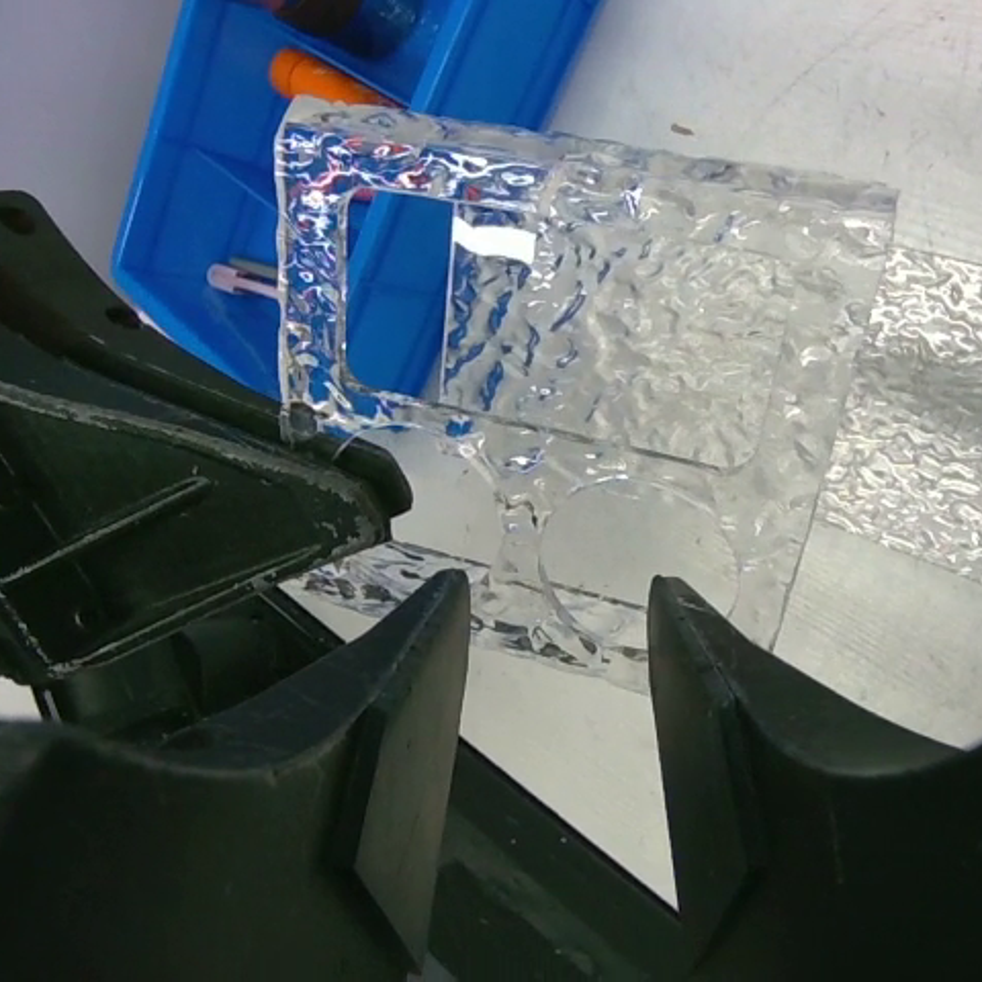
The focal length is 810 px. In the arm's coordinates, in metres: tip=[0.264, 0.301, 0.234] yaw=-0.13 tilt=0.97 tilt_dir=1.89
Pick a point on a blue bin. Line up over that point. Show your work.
Blue bin: pixel (481, 60)
Going straight down, the gripper lands at: (572, 585)
Error right in the image ≈ -0.147 m
Error up in the image ≈ 0.203 m
Image right, in the arm's axes = (cos(yaw), sin(yaw)) = (cos(-0.13), sin(-0.13)) = (0.992, -0.130)
Image up, in the arm's axes = (-sin(yaw), cos(yaw)) = (0.130, 0.992)
Move = error right · image right + error up · image up = -0.147 · (0.992, -0.130) + 0.203 · (0.130, 0.992) = (-0.119, 0.220) m
New position = tip + move = (0.264, 0.301) + (-0.119, 0.220) = (0.145, 0.521) m
Length of the move = √((-0.119)² + 0.220²) = 0.250 m
Lined up already (within 0.02 m)? 0.250 ≥ 0.02, so no
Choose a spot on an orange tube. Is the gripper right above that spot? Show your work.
Orange tube: pixel (299, 72)
Going straight down, the gripper lands at: (572, 585)
Error right in the image ≈ -0.301 m
Error up in the image ≈ 0.247 m
Image right, in the arm's axes = (cos(yaw), sin(yaw)) = (cos(-0.13), sin(-0.13)) = (0.992, -0.130)
Image up, in the arm's axes = (-sin(yaw), cos(yaw)) = (0.130, 0.992)
Move = error right · image right + error up · image up = -0.301 · (0.992, -0.130) + 0.247 · (0.130, 0.992) = (-0.266, 0.284) m
New position = tip + move = (0.264, 0.301) + (-0.266, 0.284) = (-0.002, 0.585) m
Length of the move = √((-0.266)² + 0.284²) = 0.389 m
Lined up (within 0.02 m)? 0.389 ≥ 0.02, so no
